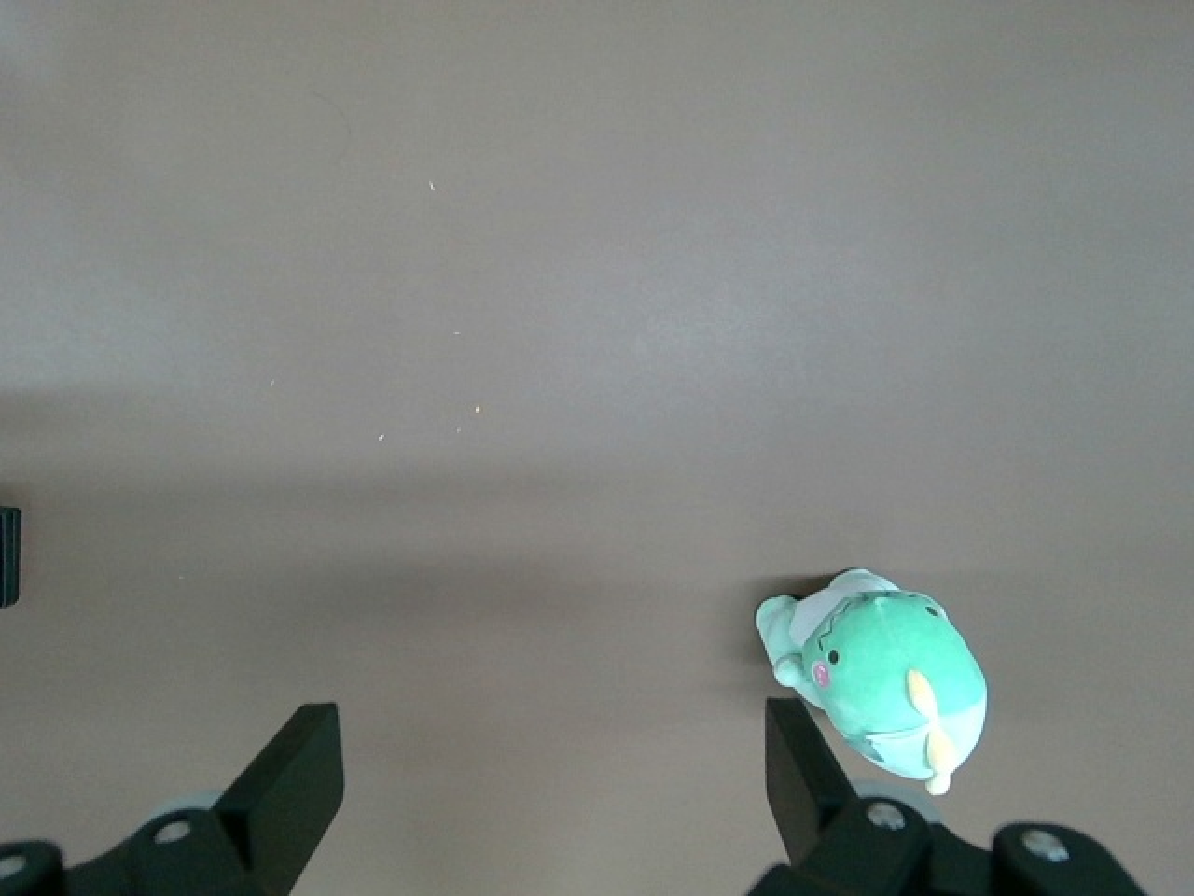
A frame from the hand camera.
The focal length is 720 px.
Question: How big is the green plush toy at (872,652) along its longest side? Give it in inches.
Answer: 6 in end to end.

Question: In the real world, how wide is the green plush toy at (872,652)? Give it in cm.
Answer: It's about 10 cm across.

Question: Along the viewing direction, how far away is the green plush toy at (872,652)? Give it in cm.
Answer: Close to 43 cm.

